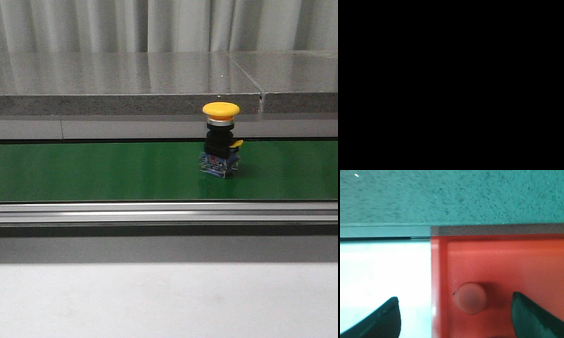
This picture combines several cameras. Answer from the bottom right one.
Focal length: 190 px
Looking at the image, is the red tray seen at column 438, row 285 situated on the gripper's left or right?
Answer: Left
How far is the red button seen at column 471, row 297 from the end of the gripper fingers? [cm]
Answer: 10.3 cm
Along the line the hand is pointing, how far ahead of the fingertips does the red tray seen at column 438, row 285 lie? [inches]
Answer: 5.2 in
